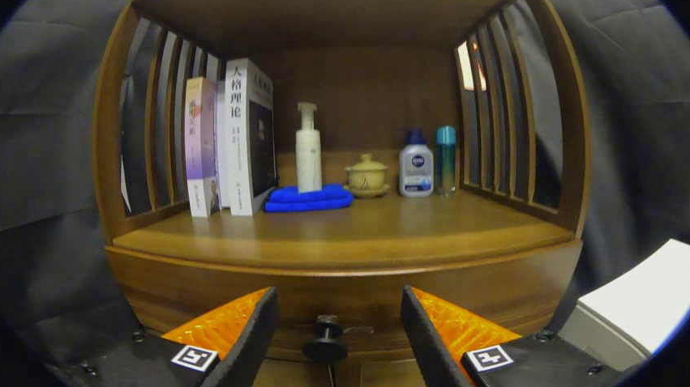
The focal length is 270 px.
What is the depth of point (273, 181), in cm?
50.0
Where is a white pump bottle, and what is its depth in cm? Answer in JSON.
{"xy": [308, 137], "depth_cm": 44.3}
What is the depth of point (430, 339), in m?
0.090
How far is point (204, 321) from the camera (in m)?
0.097
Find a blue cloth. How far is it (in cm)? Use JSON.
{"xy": [286, 202], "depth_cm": 39.6}
